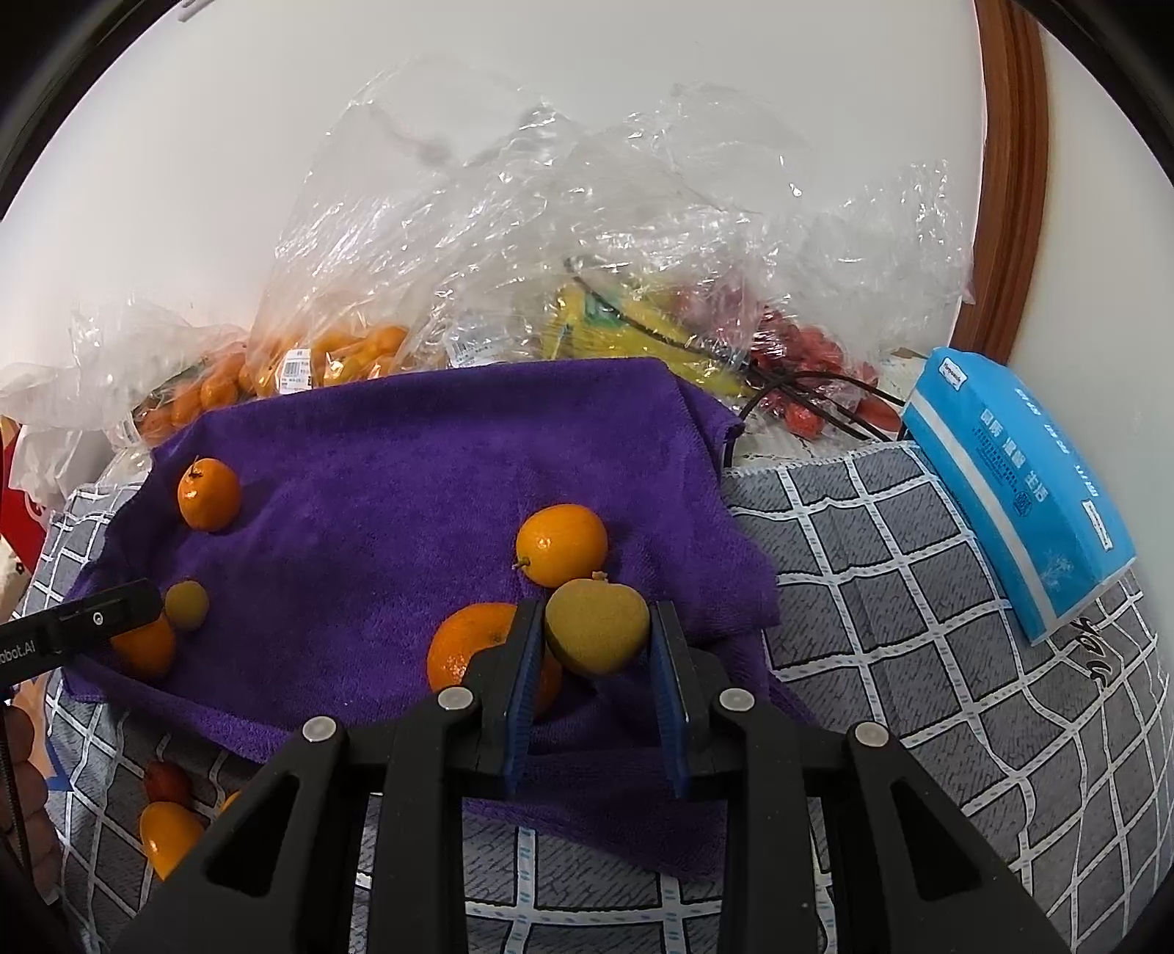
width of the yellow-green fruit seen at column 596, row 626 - 2.6 cm
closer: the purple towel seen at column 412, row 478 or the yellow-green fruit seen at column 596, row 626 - the yellow-green fruit
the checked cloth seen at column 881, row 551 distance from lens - 17.9 cm
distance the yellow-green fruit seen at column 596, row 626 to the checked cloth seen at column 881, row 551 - 15.1 cm
